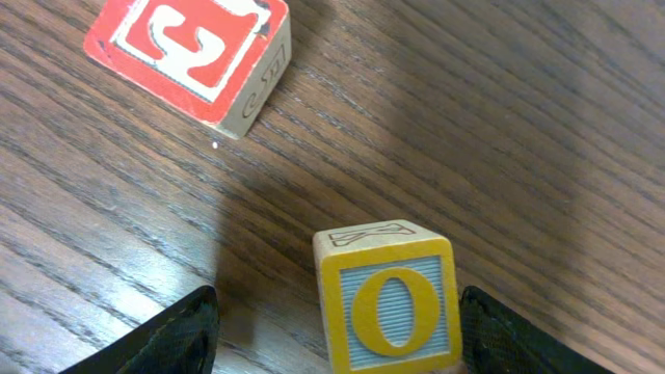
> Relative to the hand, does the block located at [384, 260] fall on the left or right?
right
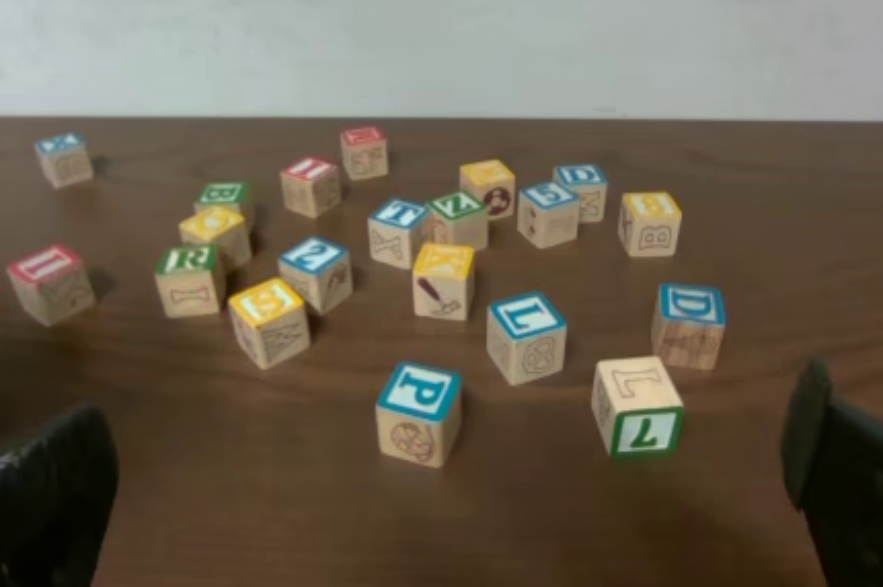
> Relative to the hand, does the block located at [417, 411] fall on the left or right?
left
